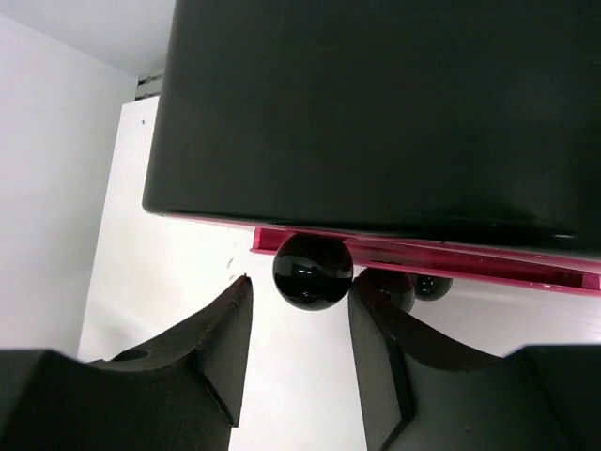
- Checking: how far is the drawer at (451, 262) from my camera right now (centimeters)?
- Around 15.9 cm.
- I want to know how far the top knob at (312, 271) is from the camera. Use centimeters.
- The depth is 12.8 cm.
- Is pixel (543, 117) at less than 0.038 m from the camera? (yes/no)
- no
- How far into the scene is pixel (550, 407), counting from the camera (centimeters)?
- 3.3 cm from the camera.
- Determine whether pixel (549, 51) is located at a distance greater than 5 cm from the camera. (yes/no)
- yes
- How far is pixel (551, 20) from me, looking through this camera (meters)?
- 0.075 m or so.
